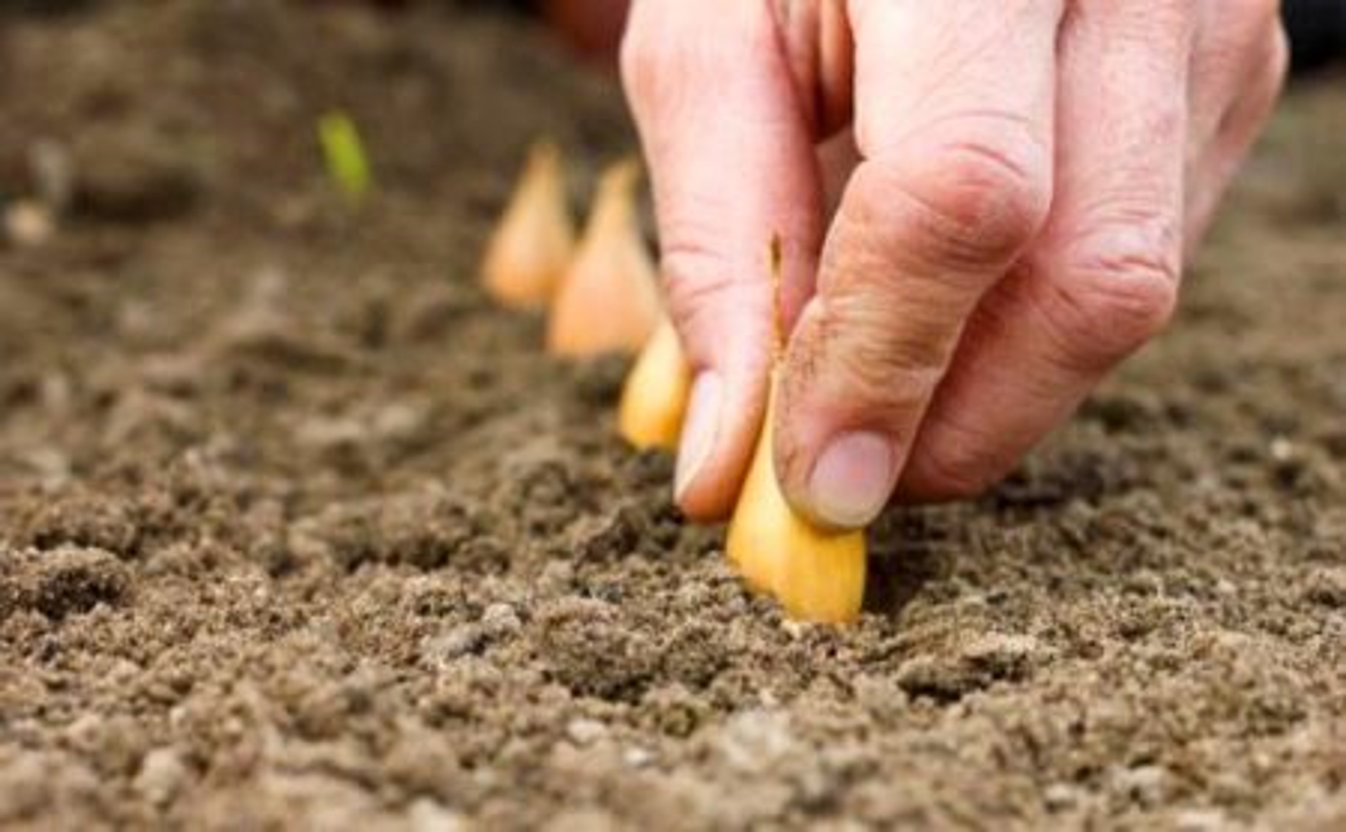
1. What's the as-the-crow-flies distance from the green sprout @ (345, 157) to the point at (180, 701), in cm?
Just about 30.3 cm.
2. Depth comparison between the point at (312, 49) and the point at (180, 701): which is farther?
The point at (312, 49), I'd say.
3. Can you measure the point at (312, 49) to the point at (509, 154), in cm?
Around 5.8 cm.
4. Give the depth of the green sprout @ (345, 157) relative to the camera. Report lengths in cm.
About 67.1 cm from the camera.
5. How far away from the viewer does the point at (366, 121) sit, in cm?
About 73.6 cm from the camera.
